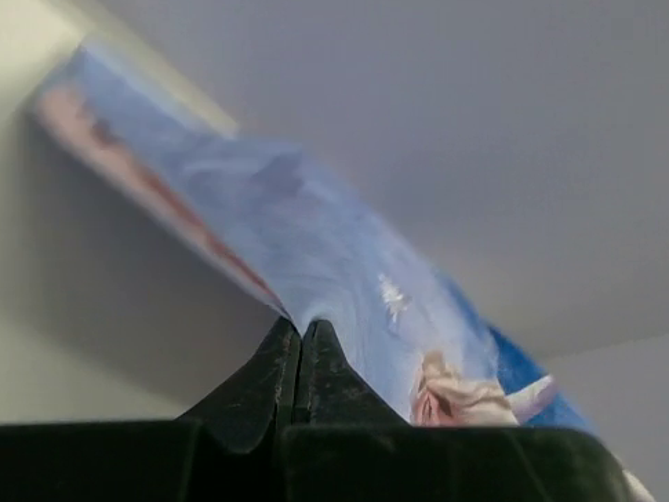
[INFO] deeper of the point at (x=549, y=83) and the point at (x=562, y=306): The point at (x=562, y=306)
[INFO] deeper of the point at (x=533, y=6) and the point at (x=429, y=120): The point at (x=429, y=120)
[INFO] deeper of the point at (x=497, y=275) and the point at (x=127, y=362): The point at (x=497, y=275)
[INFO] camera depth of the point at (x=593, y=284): 76.9 cm
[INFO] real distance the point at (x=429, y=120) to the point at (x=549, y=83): 11.5 cm
